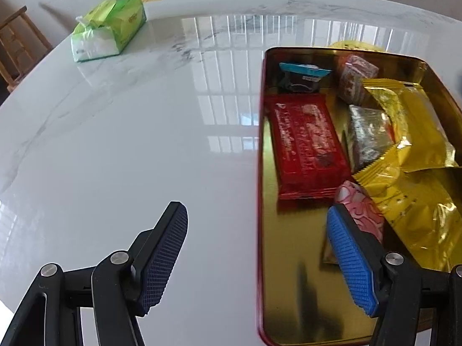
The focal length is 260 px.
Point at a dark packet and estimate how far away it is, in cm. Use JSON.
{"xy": [370, 133], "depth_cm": 18.7}
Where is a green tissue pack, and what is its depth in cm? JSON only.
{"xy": [107, 34], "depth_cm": 32.1}
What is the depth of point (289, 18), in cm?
40.3
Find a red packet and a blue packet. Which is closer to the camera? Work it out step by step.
Red packet: pixel (306, 145), depth ≈ 19.9 cm
Blue packet: pixel (303, 76), depth ≈ 22.6 cm
Comparison: 19.9 < 22.6
Closer: red packet
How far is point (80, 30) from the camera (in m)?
0.306
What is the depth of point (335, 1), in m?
0.474
